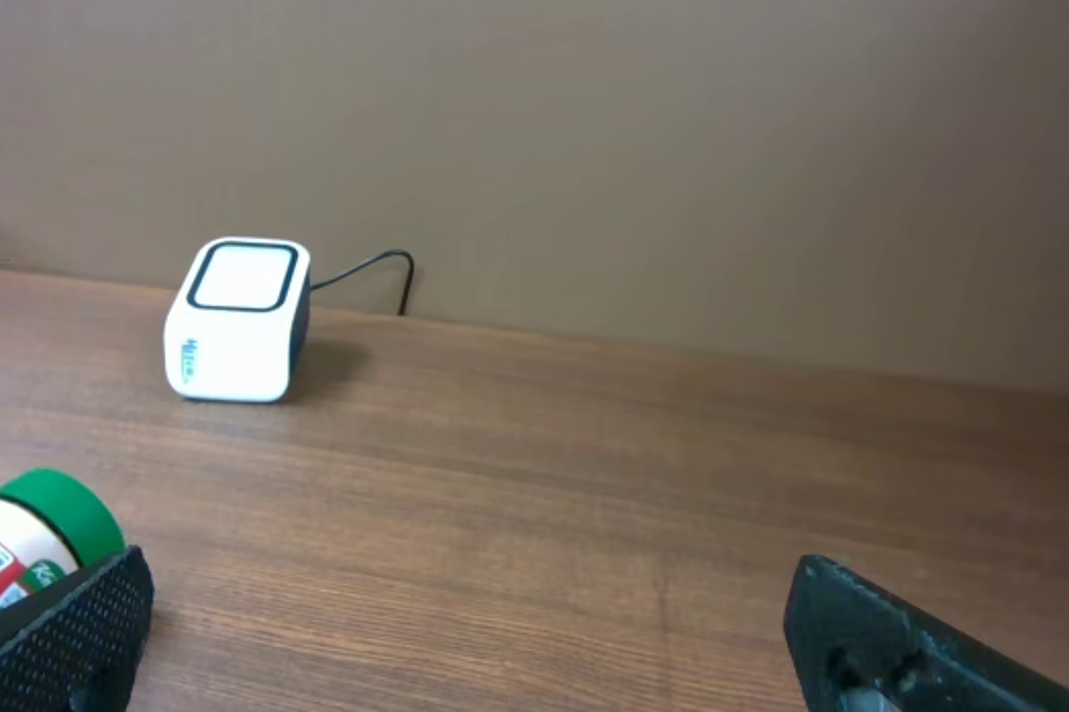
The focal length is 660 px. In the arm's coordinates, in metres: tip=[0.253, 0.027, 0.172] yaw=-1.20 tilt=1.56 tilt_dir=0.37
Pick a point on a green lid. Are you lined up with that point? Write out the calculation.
Green lid: at (47, 490)
Spot straight below the gripper: below the picture
Offset right in the picture ≈ -0.176 m
Offset up in the picture ≈ 0.158 m
Picture right, in the arm's axes = (cos(yaw), sin(yaw)) = (cos(-1.20), sin(-1.20)) = (0.362, -0.932)
Picture up, in the arm's axes = (-sin(yaw), cos(yaw)) = (0.932, 0.362)
Move = offset right × picture right + offset up × picture up = -0.176 × (0.362, -0.932) + 0.158 × (0.932, 0.362) = (0.084, 0.221) m
New position = tip + move = (0.253, 0.027) + (0.084, 0.221) = (0.337, 0.248) m
Distance to move = √(0.084² + 0.221²) = 0.236 m
Lined up (within 0.02 m)? 0.236 ≥ 0.02, so no
